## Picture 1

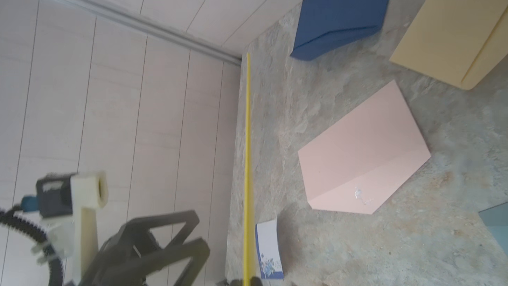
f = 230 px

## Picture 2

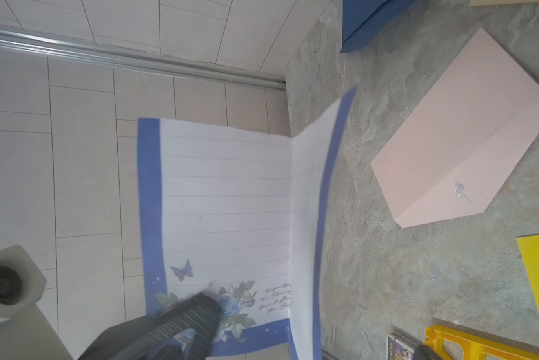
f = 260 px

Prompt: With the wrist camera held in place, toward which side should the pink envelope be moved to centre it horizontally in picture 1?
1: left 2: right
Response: 1

